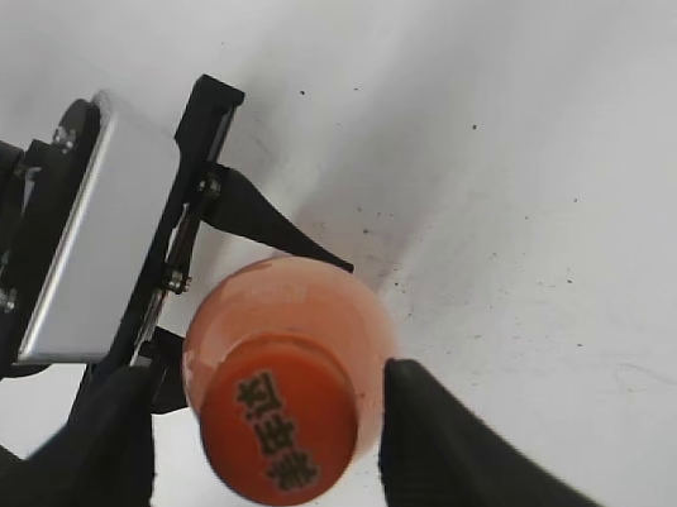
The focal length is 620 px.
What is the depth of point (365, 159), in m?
0.348
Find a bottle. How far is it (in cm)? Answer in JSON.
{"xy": [290, 342], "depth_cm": 11.9}
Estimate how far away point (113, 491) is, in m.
0.093
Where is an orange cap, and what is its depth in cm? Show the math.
Location: (279, 405)
Edges: (279, 336), (279, 505)
Span in pixels = 505 - 336 = 169 px
Actual span: about 3.0 cm
Depth = focal length * actual span / span in pixels = 620 * 3.0 / 169 = 11.0 cm
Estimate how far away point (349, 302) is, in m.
0.157
